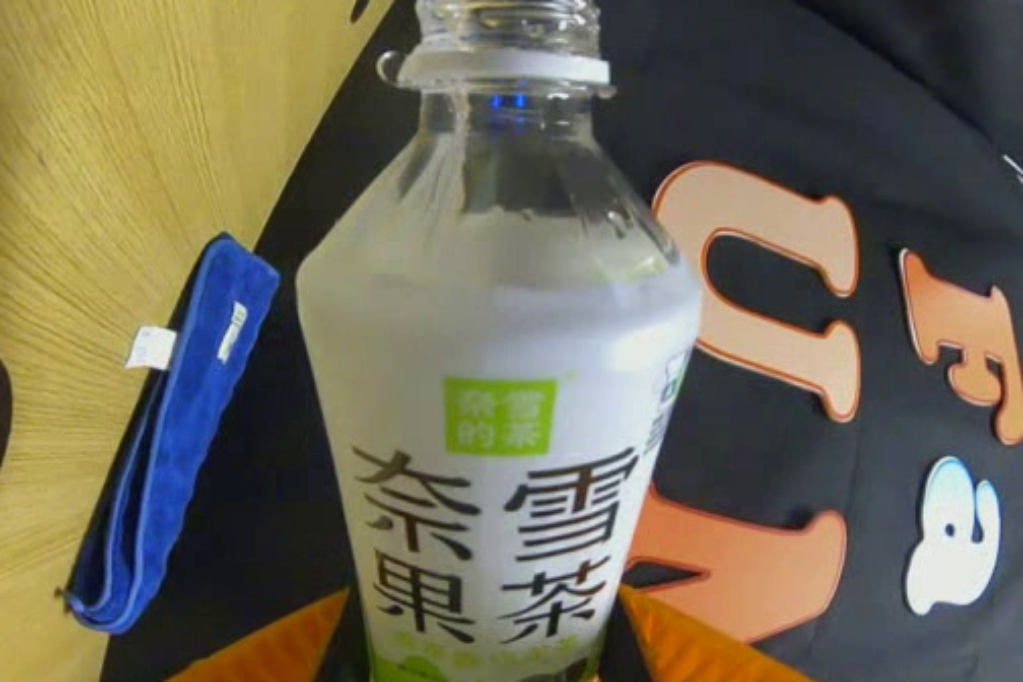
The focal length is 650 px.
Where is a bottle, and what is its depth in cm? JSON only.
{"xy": [502, 293], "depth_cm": 6.8}
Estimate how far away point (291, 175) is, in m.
0.558
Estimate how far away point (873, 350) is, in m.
0.642
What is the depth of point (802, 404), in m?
0.585
